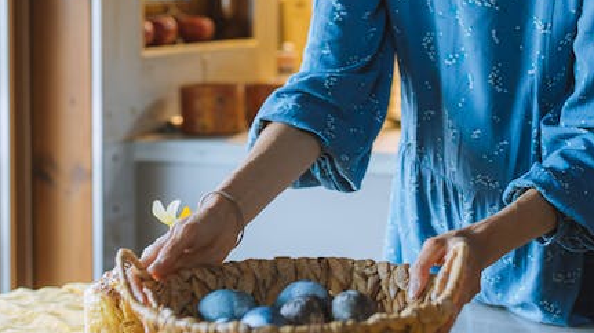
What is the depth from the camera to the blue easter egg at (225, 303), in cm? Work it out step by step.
Edges: (196, 307), (255, 304)
Real size parallel to the image plane ≈ 5.3 cm
Size in the image = √((255 − 196)² + (307 − 304)²) = 59 px
Focal length ≈ 1180 px
Depth = focal length × real size ÷ size in the image = 1180 × 5.3 ÷ 59 = 106.0 cm
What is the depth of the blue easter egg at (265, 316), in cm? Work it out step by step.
Edges: (240, 321), (285, 319)
Real size parallel to the image plane ≈ 3.8 cm
Size in the image = √((285 − 240)² + (321 − 319)²) = 45 px
Depth = focal length × real size ÷ size in the image = 1180 × 3.8 ÷ 45 = 99.6 cm
